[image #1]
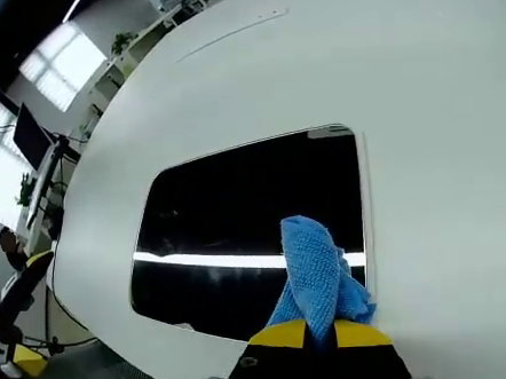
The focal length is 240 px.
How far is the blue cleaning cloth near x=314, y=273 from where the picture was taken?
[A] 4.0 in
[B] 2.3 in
[A]

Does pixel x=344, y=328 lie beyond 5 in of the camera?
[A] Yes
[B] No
[B]

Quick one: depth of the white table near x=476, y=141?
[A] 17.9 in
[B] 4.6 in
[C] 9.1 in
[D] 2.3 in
[B]

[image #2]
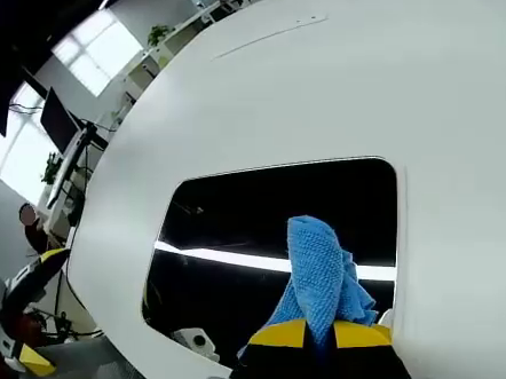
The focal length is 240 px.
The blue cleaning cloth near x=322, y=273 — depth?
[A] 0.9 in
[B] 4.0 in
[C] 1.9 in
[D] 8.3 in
[B]

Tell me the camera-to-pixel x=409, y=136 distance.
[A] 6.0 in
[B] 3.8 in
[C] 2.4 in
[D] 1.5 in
[A]

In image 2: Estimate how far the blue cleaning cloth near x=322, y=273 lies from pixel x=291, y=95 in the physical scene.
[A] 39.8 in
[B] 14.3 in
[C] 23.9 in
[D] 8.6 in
[D]

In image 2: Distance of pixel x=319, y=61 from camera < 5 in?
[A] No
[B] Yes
[A]

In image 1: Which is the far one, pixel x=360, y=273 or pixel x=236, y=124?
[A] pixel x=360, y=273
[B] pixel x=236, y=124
[B]

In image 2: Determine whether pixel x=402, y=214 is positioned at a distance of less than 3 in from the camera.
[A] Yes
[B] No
[B]

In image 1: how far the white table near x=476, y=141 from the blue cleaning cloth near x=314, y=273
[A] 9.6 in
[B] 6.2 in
[B]

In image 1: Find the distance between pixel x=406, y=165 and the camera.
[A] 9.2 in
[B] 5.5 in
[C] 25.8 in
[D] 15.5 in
[B]

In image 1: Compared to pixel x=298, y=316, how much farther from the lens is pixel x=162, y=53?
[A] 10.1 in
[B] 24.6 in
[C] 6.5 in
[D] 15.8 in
[B]

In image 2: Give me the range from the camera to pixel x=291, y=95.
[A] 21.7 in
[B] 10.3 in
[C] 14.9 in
[B]

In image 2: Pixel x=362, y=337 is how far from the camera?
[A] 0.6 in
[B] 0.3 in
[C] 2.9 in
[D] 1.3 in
[C]

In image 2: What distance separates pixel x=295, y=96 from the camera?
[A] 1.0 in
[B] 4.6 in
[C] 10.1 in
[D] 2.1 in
[C]

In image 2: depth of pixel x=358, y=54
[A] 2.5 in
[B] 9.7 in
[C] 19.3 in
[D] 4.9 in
[B]

